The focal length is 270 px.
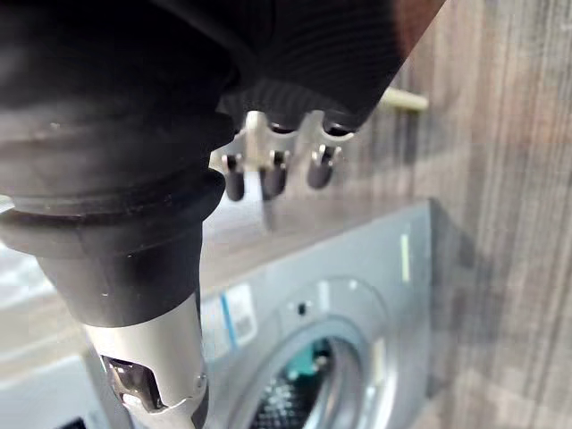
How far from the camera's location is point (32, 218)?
53mm

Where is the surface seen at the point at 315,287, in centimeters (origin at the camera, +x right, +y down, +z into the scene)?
(5.5, 9.1, 39.7)

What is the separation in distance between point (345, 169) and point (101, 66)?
783 millimetres

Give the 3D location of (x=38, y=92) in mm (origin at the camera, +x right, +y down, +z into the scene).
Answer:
(-34, -19, 38)

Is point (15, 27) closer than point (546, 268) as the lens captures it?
Yes

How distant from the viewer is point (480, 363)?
65.0 centimetres

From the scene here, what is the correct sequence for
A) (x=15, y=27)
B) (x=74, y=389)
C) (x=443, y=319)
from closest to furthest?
(x=15, y=27), (x=74, y=389), (x=443, y=319)

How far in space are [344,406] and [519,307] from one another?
0.417 meters

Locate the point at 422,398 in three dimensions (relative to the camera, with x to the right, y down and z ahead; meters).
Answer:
(0.372, 0.447, 0.697)

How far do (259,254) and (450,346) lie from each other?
61.5 cm

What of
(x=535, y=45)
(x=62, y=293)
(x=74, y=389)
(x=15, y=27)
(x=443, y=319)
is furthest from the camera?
(x=443, y=319)

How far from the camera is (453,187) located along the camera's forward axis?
584 millimetres

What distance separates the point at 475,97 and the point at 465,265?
35.3 centimetres

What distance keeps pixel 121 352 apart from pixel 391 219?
51.7 cm

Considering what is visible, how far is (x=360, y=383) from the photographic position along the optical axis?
53.6 cm

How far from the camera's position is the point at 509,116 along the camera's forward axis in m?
0.483

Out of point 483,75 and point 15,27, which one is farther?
point 483,75

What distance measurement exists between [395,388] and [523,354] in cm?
28.4

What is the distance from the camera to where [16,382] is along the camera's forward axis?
0.225 meters

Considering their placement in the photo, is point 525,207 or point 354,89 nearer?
point 354,89

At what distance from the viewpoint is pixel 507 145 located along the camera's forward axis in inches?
19.59

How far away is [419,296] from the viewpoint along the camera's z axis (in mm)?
626

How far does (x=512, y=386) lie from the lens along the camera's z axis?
0.609m
